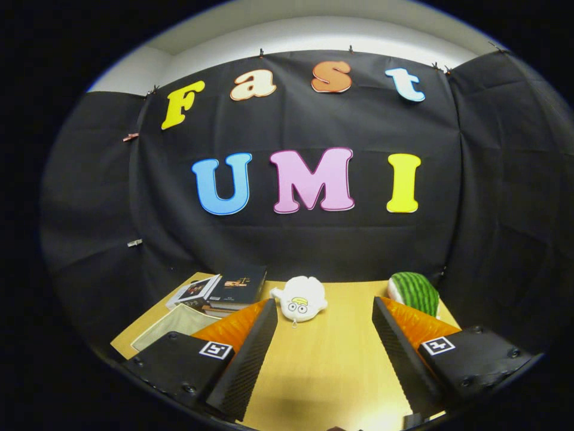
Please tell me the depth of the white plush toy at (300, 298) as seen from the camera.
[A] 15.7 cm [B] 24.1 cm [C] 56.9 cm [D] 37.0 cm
[C]

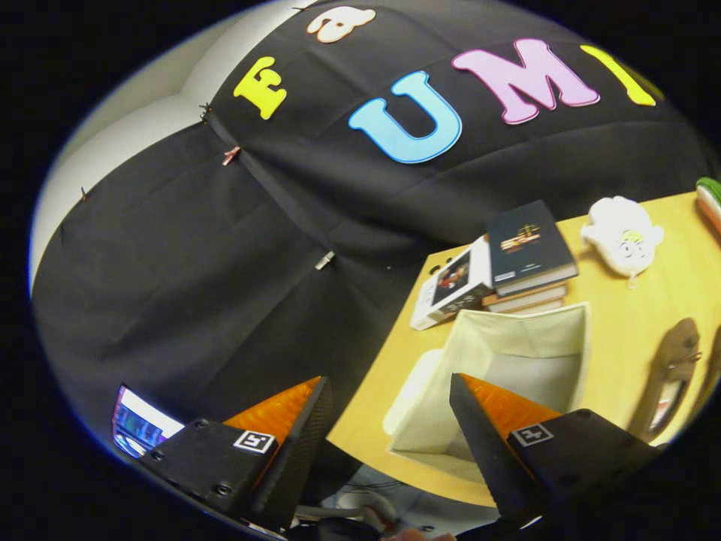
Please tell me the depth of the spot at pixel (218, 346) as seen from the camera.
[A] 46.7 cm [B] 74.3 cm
[B]

